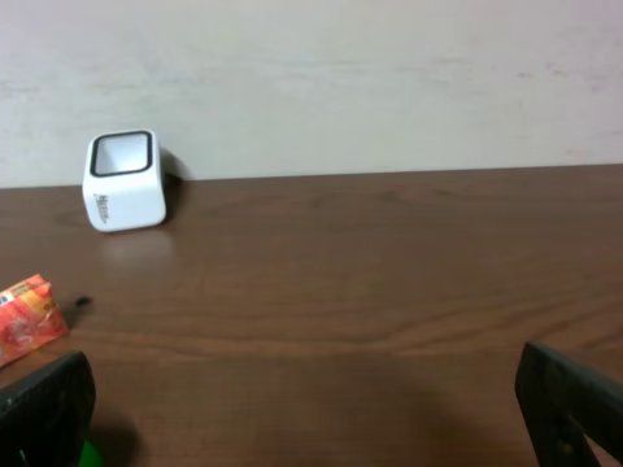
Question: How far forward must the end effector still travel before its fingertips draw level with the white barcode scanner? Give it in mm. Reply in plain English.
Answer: About 375 millimetres along the axis.

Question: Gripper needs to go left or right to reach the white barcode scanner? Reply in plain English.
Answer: I'd say left.

